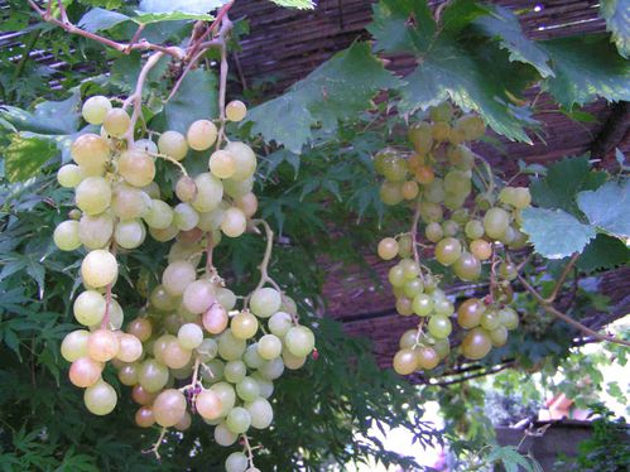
Question: How long is the green grape at (241,160), measured along its longest visible side?
1: 2.8 centimeters
2: 28.9 centimeters
3: 6.1 centimeters
4: 13.3 centimeters
Answer: 1

Question: How long is the grape bunch hanging at (450,239)?
1: 66.1 centimeters
2: 17.8 centimeters
3: 34.3 centimeters
Answer: 2

Question: Quick one: is the grape bunch hanging at (450,239) under 4 centimeters wide?
1: No
2: Yes
Answer: 1

Question: Width of the pink-tinged grape at (99,268) please. In centimeters, please.
Answer: 2.0 centimeters

